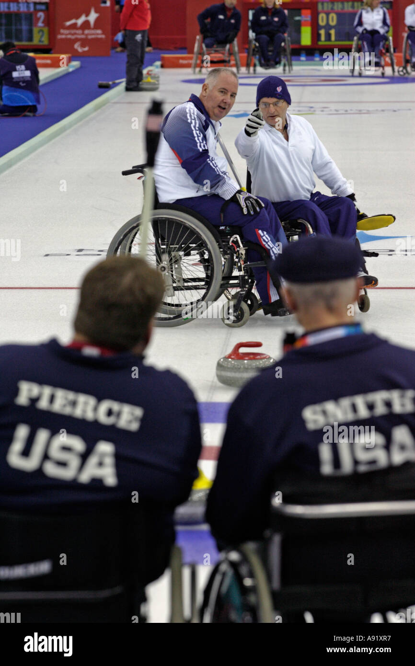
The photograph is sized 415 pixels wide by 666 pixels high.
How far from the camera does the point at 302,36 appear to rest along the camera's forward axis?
73.6ft

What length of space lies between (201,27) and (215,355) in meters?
14.6

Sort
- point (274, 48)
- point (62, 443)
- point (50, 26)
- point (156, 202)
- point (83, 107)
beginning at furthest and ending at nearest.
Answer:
point (50, 26)
point (274, 48)
point (83, 107)
point (156, 202)
point (62, 443)

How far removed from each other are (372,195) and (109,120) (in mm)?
5769

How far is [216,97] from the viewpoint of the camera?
176 inches

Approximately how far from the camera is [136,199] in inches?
317

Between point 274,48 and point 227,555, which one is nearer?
point 227,555

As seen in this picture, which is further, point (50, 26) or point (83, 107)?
point (50, 26)

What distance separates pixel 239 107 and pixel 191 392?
12666mm

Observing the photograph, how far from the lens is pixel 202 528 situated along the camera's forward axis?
8.26ft

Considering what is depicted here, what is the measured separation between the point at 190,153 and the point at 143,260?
98.5 inches

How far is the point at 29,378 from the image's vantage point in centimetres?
179

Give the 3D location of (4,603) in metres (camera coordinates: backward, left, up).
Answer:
(-1.75, 0.40, -0.53)

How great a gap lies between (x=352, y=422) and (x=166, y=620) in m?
0.94

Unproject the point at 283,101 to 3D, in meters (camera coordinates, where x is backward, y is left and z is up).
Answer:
(-4.71, -0.40, 1.22)

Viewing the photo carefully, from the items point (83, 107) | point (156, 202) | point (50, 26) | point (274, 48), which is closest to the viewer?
point (156, 202)

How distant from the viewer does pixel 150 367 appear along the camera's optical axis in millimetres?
1902

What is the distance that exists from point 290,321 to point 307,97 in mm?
11007

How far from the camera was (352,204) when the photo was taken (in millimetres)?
4875

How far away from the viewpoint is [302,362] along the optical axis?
181 cm

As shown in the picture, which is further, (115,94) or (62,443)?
(115,94)

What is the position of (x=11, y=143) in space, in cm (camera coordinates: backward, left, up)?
(-1055, 231, 224)

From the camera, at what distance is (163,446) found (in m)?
1.82
